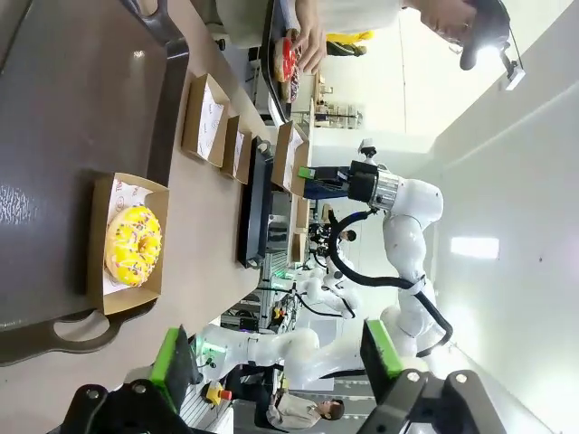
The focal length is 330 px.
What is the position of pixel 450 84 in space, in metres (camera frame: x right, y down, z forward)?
(2.769, -2.300, 4.619)

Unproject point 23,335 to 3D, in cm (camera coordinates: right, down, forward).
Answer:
(-22.2, 9.6, 20.6)

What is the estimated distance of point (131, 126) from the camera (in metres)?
0.370

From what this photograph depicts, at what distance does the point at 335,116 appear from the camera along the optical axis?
16.536 ft

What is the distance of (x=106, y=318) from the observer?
344mm

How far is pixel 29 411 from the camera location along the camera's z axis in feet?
0.655

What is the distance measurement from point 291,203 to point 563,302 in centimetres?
215.3

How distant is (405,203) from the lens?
72.3cm

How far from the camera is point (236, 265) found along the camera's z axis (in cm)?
93.9

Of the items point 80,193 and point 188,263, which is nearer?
point 80,193

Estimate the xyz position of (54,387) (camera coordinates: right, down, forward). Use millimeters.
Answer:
(-230, 165, 242)

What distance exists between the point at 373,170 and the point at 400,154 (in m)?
4.552

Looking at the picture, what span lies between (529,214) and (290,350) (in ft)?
7.388

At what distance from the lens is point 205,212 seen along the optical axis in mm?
672

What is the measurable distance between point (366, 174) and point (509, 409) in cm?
230.7

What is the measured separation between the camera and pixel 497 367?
85.82 inches

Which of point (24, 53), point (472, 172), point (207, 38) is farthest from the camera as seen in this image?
point (472, 172)

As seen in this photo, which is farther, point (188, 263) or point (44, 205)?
point (188, 263)

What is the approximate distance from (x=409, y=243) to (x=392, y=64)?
524.7cm

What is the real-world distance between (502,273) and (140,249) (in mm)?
2962

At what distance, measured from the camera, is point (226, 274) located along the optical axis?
2.789ft

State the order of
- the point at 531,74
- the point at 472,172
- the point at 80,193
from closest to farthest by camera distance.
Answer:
1. the point at 80,193
2. the point at 531,74
3. the point at 472,172
